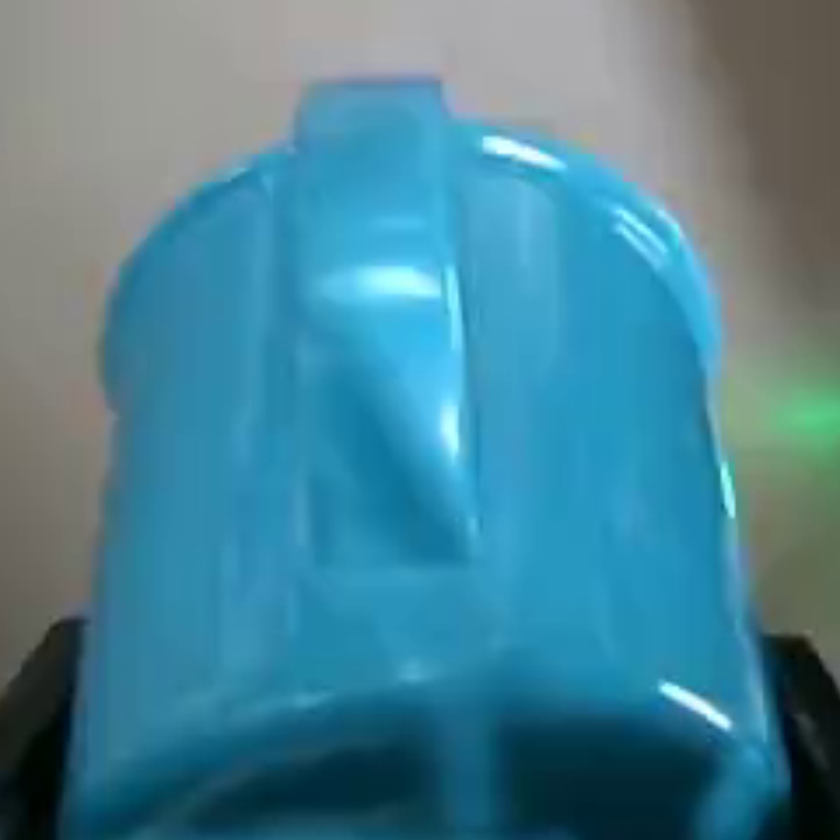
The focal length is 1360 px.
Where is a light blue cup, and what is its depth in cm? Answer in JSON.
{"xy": [428, 754], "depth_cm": 10.9}
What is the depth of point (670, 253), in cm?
15.5
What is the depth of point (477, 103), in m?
0.724
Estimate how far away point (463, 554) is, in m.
0.111
